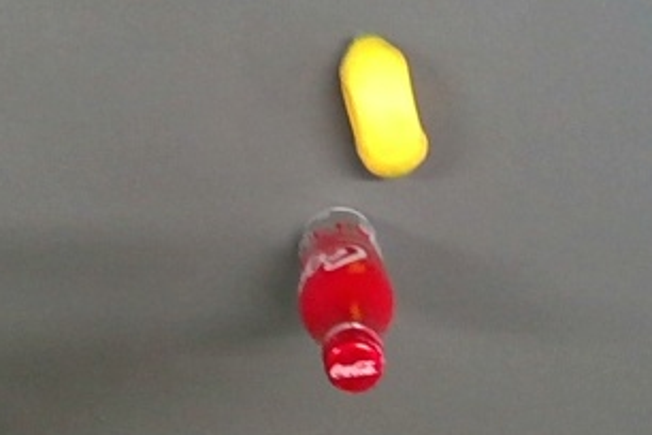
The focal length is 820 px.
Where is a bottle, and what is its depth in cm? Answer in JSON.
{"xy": [346, 305], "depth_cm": 41.2}
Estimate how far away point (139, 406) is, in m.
0.589
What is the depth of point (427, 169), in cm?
53.5
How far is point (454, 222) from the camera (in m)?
0.546
